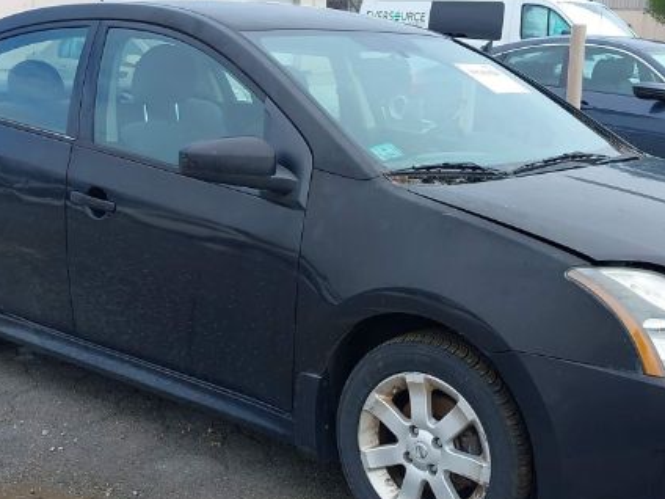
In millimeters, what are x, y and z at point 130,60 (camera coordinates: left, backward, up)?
(772, -4199, 725)

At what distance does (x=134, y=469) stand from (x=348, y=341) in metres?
1.10

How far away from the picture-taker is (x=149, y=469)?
3.99m

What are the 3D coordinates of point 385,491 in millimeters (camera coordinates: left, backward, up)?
(-170, -3394, -786)

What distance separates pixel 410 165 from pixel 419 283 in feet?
1.83

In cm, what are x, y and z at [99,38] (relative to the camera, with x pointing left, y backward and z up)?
(91, -431, 83)

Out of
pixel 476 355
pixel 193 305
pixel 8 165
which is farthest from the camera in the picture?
pixel 8 165

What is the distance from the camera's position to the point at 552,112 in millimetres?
4469

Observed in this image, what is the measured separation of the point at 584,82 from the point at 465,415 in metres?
7.30

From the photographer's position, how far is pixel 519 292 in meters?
3.00

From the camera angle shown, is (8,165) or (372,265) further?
(8,165)

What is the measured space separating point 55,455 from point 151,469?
0.41 meters

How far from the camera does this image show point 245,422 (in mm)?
3738

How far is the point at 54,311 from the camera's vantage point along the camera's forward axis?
4.43m

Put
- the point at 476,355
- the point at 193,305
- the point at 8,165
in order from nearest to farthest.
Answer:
the point at 476,355 < the point at 193,305 < the point at 8,165

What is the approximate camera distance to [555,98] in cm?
464

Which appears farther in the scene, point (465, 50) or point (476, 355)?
point (465, 50)

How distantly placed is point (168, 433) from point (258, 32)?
1630 mm

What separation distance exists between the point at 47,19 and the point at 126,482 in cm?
201

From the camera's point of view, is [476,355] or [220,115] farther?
[220,115]

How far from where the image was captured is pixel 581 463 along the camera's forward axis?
2.92m

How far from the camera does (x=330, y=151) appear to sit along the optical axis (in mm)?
3523

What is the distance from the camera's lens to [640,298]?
2911mm
